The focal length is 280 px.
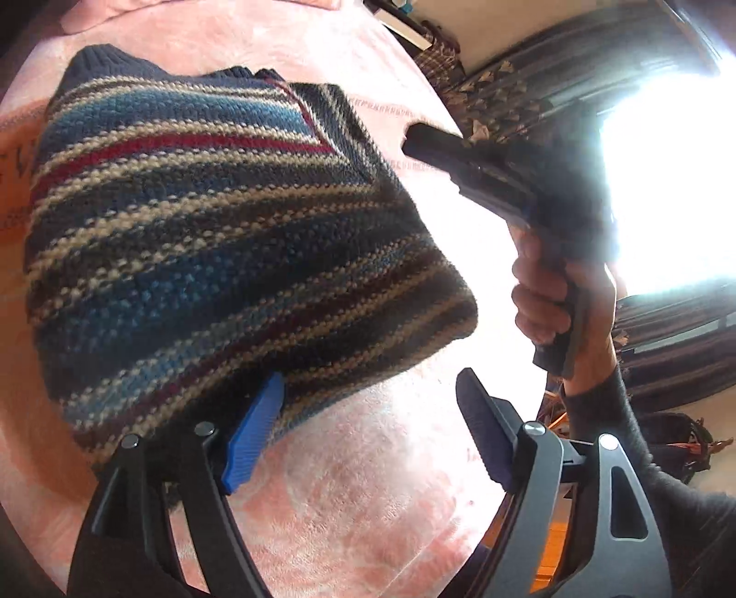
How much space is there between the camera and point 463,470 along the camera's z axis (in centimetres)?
27.5

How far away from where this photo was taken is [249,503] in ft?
0.43

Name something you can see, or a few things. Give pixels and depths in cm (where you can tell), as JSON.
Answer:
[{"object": "bright window", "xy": [667, 184]}, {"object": "pink bed cover", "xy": [368, 497], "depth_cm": 18.9}, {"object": "striped knit sweater", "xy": [207, 239]}]

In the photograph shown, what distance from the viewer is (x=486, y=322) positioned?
397mm

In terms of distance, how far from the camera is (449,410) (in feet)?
0.93

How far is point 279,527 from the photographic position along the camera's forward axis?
0.453 ft

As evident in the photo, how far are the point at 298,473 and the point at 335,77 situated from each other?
454mm

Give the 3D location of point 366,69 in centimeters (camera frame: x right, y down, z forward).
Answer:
(-0.4, -41.1, 37.3)

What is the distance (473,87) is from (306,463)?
8.442ft

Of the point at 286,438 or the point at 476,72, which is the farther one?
the point at 476,72

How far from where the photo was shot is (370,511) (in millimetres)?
186

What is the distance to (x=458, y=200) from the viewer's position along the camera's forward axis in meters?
0.45

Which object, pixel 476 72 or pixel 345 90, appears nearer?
pixel 345 90

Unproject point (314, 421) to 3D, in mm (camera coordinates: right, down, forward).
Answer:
(-38, 82, 182)

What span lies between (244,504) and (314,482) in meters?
0.05

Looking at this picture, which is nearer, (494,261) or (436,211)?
(436,211)

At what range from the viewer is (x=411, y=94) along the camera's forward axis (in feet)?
1.54

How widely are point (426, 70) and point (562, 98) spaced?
1101 millimetres
